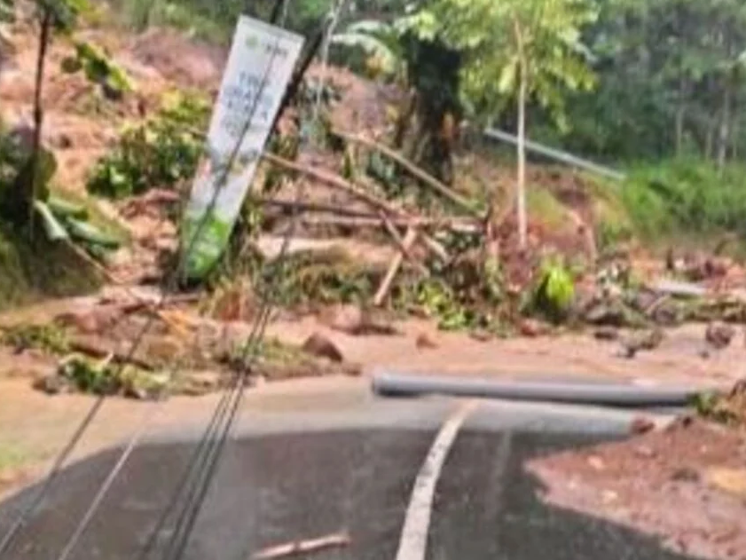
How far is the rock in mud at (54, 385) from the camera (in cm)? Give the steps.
Edges: (33, 387), (69, 382)
True size: about 19.0 cm
Size in pixels = sqrt((69 - 33)^2 + (387 - 382)^2) = 36 px
Focal length: about 1300 px
Depth = focal length * true size / size in pixels = 1300 * 19.0 / 36 = 686.1 cm
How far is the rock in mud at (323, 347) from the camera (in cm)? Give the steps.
Edges: (302, 343), (344, 359)
True size: about 29.6 cm
Size in pixels = sqrt((344 - 302)^2 + (359 - 343)^2) = 45 px
Depth = focal length * true size / size in pixels = 1300 * 29.6 / 45 = 855.1 cm
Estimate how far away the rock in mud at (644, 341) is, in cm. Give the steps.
Edges: (618, 352), (664, 333)
True size: about 40.8 cm
Size in pixels = sqrt((664 - 618)^2 + (352 - 333)^2) = 50 px
Depth = focal length * true size / size in pixels = 1300 * 40.8 / 50 = 1060.8 cm
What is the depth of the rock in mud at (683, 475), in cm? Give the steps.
Edges: (669, 476), (700, 476)
True size: about 13.3 cm
Size in pixels = 700 - 669 = 31 px
Depth = focal length * true size / size in pixels = 1300 * 13.3 / 31 = 557.7 cm
